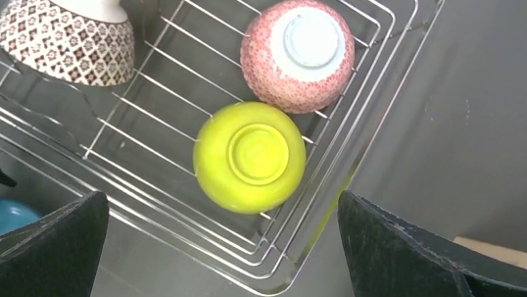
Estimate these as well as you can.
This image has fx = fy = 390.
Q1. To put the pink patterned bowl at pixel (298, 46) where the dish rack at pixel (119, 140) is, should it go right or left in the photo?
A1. left

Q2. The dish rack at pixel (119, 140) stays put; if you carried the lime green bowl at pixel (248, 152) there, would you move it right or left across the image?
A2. left

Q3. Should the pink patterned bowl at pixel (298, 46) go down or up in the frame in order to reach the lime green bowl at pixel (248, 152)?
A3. down

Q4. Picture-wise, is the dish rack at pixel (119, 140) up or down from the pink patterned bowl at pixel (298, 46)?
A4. down

